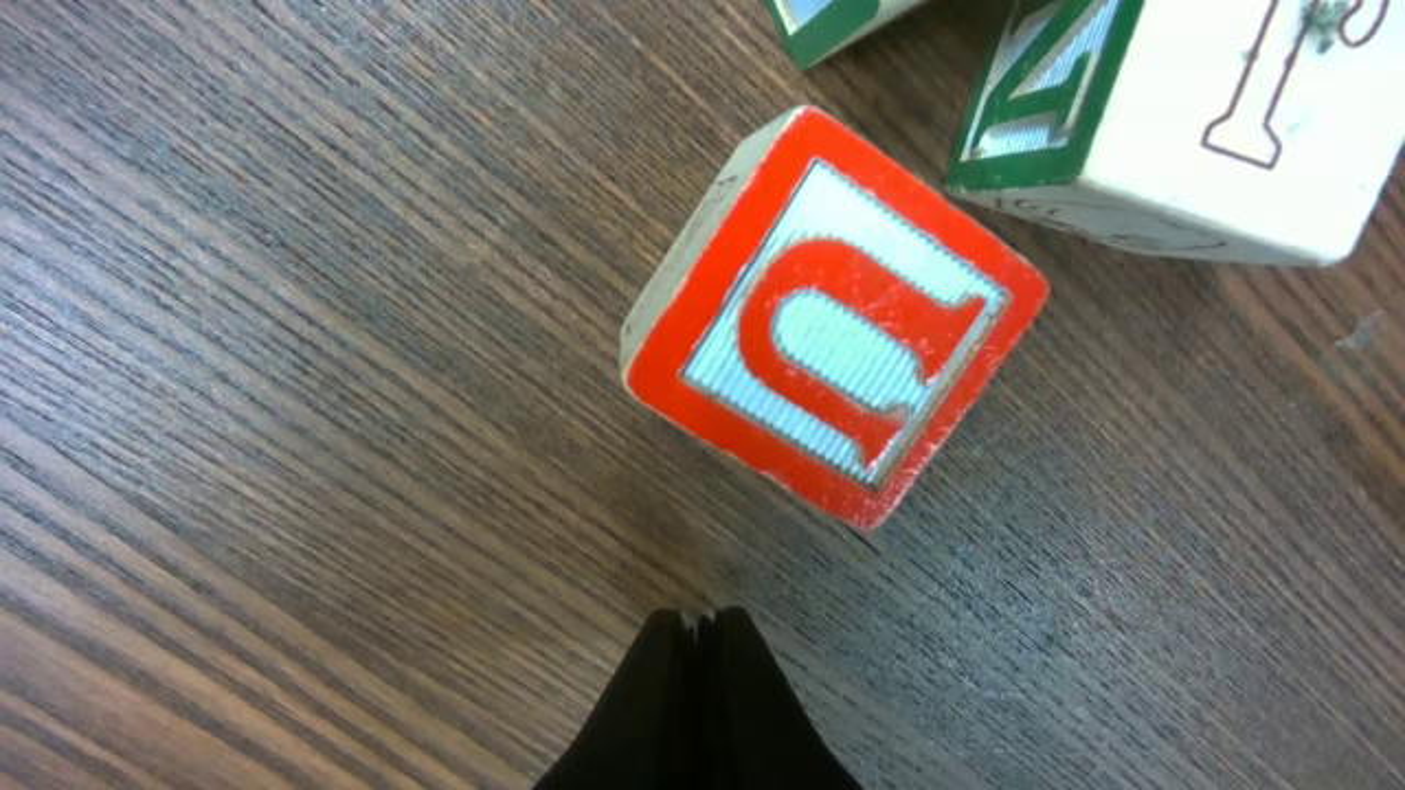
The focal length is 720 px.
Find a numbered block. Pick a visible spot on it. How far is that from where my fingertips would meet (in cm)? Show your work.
Where the fingertips would meet: at (697, 648), depth ≈ 9.5 cm
Numbered block: at (837, 308), depth ≈ 6.5 cm
Ahead = object depth - fingertip depth = 6.5 - 9.5 = -3.0 cm
Right of the fingertips ≈ 1.3 cm
Down from the fingertips ≈ -4.2 cm
Straight-line distance = √(ahead² + right² + down²) = √((-3.0)² + 1.3² + (-4.2)²) = 5.3 cm
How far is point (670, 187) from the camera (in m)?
0.09
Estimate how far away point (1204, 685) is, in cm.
11.8
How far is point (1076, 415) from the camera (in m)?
0.10
